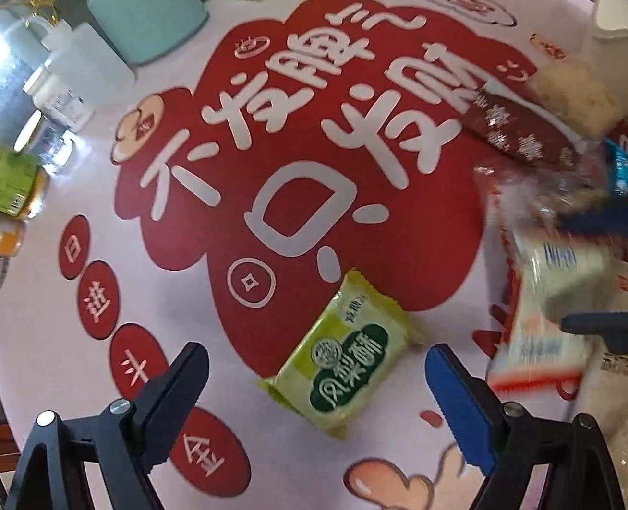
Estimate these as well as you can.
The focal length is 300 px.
Next, the distance between the green pineapple-cake packet at column 349, row 358 and the spot at pixel column 102, row 364. No need to be exact. Spell it out.

Eighteen centimetres

The green pineapple-cake packet at column 349, row 358 closer than 25 centimetres to the lens?

Yes

i need the depth for the spot at pixel column 236, row 118
No need to be exact. Spell it out.

Nineteen centimetres

I'd like the distance from the camera to the spot at pixel column 408, row 434. No need to be exact. Spell it out.

Twelve centimetres

If I'm looking through this camera, how far away is the spot at pixel column 444, row 136? No need to be exact. Spell it out.

Sixteen centimetres

Please estimate how far the spot at pixel column 236, row 118 lies from the spot at pixel column 100, row 266. No need to be exact. Spell it out.

Fifteen centimetres

How far back from the lens is the spot at pixel column 102, row 364? No need to be exact. Spell it out.

Sixteen centimetres

Guess how far the spot at pixel column 485, row 430 is from the lens. No need to be exact. Spell it out.

Six centimetres

